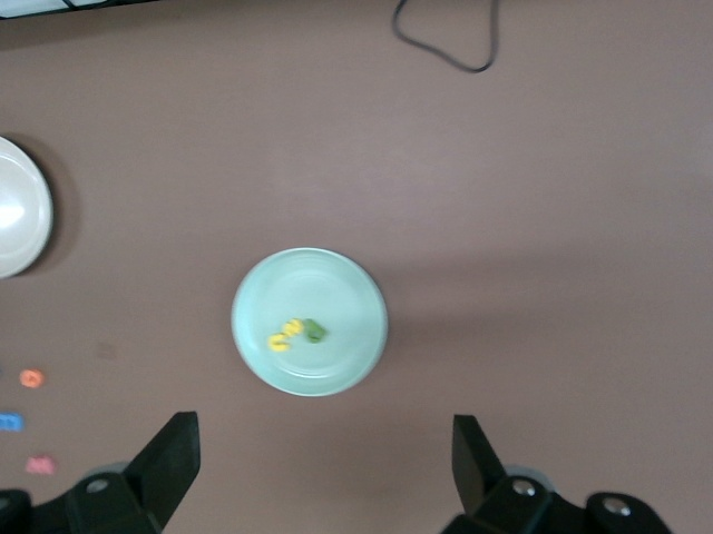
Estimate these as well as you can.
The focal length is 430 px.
The gripper tips — how far from the blue plate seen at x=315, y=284 (centimeters)? Round it. Answer: 42
